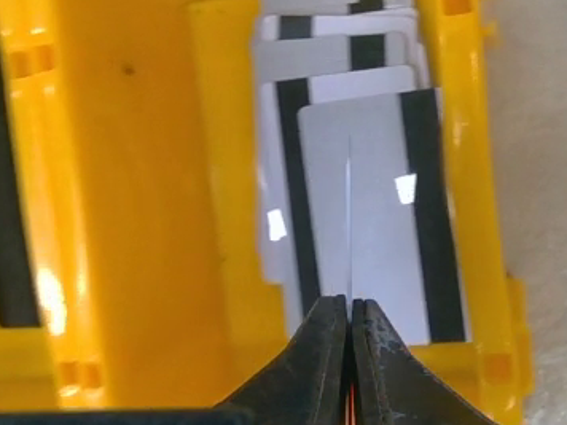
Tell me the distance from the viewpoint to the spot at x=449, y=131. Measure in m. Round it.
0.16
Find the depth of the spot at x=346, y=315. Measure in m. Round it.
0.13
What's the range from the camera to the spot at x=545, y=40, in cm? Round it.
22
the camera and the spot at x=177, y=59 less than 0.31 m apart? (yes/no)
Yes
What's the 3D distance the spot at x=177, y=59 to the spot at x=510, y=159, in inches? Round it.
5
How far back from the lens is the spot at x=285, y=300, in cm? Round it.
24
